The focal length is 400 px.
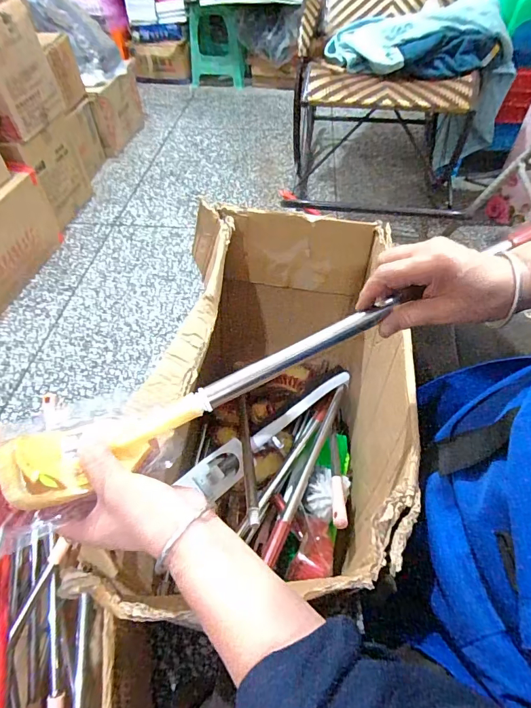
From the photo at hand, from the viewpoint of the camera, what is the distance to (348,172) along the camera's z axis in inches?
66.79

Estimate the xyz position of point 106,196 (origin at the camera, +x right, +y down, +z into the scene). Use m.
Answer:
(-0.645, -0.639, 1.615)

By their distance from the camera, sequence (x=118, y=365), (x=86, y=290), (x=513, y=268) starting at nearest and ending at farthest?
(x=513, y=268)
(x=118, y=365)
(x=86, y=290)

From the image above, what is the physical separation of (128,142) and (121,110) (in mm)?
131

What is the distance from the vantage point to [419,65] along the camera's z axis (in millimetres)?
1109

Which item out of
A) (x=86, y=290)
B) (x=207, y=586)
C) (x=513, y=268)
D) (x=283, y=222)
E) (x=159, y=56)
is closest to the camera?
(x=207, y=586)

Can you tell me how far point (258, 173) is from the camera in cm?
171.0

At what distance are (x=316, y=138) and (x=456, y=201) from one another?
0.763 m

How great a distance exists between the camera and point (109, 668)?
0.450 metres

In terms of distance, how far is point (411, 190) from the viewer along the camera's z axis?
1.634 metres

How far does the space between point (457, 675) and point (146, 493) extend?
0.273 metres

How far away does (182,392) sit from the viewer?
459mm

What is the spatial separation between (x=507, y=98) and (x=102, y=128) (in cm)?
159.0

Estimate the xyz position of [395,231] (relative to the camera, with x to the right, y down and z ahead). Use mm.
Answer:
(465, -438, 1420)

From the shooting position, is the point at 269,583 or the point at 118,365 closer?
the point at 269,583

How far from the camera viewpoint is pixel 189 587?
0.269m

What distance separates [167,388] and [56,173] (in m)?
1.330

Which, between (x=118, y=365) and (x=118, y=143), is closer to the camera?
(x=118, y=365)

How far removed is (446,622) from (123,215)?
1585mm

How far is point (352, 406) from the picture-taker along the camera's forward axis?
814mm

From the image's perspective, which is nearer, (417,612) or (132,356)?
(417,612)

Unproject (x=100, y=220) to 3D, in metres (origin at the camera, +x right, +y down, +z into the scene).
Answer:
(-0.628, -0.507, 1.509)

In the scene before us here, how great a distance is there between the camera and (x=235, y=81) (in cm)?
222.4
